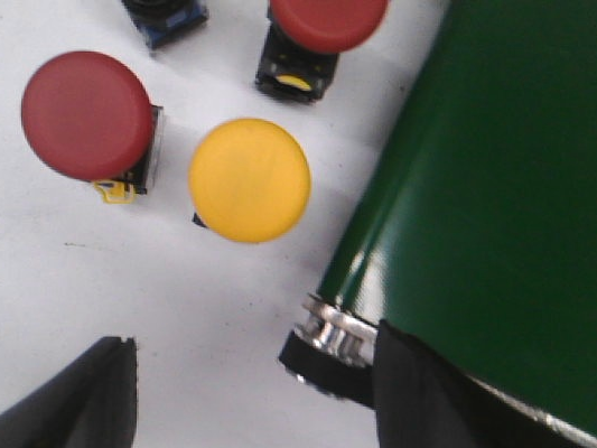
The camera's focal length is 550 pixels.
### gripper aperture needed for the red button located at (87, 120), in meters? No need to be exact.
0.04

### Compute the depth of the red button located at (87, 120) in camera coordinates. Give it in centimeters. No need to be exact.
16

